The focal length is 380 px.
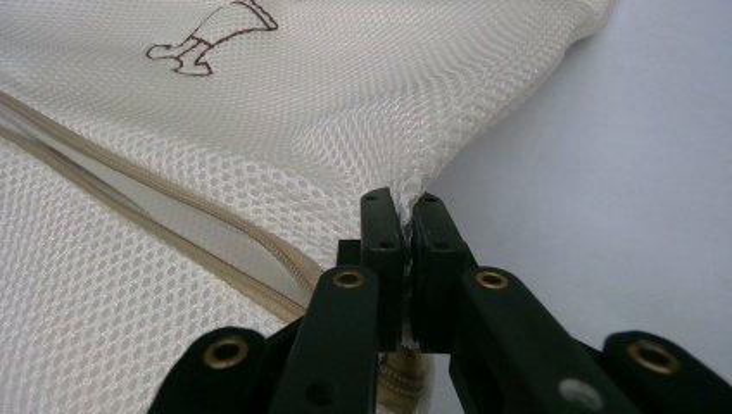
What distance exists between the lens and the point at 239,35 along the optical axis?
0.770 ft

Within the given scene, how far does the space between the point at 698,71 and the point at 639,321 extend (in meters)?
0.14

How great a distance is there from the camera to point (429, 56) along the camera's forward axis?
0.19m

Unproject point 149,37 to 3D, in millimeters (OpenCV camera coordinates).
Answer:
(-140, -110, 241)

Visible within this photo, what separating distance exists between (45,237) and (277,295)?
0.12 m

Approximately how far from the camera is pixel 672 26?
206 mm

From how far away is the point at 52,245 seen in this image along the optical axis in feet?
0.49

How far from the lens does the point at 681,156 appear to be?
168 mm

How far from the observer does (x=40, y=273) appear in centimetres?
14.5

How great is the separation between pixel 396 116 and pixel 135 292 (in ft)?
0.36

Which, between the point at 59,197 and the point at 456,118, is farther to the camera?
the point at 59,197

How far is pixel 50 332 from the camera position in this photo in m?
0.12

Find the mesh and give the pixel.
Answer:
[346, 104]

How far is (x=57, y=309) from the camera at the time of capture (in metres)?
0.13

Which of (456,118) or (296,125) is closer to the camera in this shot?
(456,118)

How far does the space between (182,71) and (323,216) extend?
6.19 inches

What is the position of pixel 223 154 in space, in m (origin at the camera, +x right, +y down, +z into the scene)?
(-0.055, -0.020, 0.146)

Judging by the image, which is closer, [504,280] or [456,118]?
[504,280]
